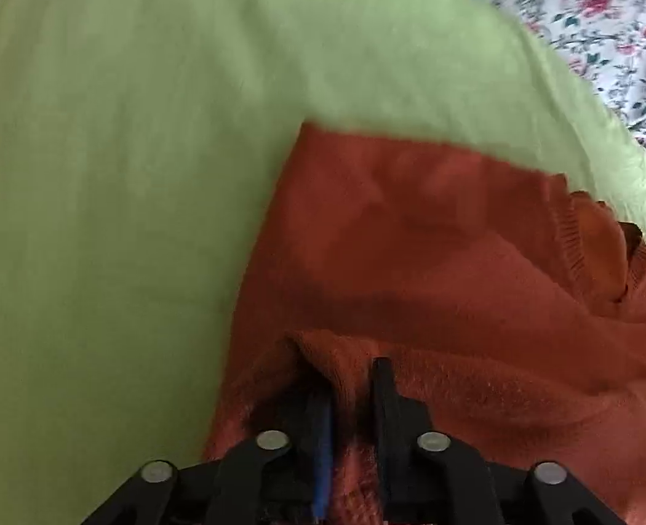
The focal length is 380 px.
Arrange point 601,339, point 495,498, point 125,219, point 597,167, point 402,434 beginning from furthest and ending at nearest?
point 597,167
point 601,339
point 125,219
point 402,434
point 495,498

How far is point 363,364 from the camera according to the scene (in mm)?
107

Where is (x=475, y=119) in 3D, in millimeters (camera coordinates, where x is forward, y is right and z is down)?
(231, 102, -98)

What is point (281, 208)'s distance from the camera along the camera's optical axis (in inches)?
6.44

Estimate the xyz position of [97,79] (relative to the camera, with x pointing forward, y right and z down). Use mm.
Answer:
(152, -116, -92)

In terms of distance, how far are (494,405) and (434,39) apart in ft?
0.802

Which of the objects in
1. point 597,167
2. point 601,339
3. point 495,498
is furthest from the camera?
point 597,167

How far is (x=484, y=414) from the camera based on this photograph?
5.74 inches

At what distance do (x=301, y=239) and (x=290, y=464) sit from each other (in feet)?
0.330

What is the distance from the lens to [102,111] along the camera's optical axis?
0.492 ft

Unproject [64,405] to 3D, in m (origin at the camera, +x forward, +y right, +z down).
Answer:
(0.112, -0.099, 0.053)

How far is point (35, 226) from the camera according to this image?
12.7 cm

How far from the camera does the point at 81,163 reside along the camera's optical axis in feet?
0.463

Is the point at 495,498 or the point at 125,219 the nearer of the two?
the point at 495,498

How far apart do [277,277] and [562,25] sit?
362 mm

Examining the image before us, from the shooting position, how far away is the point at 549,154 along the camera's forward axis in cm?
25.3

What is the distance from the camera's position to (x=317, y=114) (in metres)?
0.188

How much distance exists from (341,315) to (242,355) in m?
0.042

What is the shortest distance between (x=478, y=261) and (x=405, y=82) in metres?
0.122

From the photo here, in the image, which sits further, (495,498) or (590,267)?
(590,267)

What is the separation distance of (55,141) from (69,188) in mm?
28

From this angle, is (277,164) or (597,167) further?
(597,167)

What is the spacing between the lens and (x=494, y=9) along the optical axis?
27.0 centimetres
